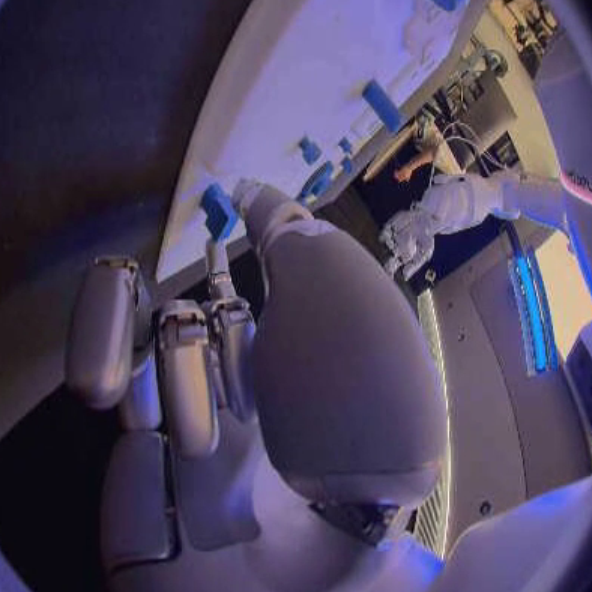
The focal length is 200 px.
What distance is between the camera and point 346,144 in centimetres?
23.6

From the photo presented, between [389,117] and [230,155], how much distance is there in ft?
0.42

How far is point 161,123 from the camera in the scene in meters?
0.06

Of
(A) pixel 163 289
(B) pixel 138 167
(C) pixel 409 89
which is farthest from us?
(C) pixel 409 89

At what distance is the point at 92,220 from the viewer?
0.06 m

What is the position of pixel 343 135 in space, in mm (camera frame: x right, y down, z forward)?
(66, -165, 228)

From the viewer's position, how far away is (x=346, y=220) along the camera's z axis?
69.26 inches

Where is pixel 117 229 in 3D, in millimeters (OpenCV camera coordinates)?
(-98, -29, 82)

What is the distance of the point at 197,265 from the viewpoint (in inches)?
8.29

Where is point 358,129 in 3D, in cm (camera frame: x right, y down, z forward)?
(8.7, -17.3, 22.6)

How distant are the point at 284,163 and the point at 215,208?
6.1 cm

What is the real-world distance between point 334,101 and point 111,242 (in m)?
0.16

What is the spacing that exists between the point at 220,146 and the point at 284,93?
0.04 meters

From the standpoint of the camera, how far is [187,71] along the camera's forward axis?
0.05 metres

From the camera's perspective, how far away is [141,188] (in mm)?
78

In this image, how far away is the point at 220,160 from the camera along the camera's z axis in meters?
0.09

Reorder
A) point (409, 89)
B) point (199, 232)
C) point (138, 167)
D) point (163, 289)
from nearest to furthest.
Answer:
point (138, 167), point (199, 232), point (163, 289), point (409, 89)

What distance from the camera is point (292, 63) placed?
6.4cm

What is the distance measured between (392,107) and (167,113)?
15.5cm

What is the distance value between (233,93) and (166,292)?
0.19 meters

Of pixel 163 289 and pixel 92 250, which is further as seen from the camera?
pixel 163 289

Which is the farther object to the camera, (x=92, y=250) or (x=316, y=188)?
(x=316, y=188)

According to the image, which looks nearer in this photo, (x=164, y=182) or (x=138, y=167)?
(x=138, y=167)
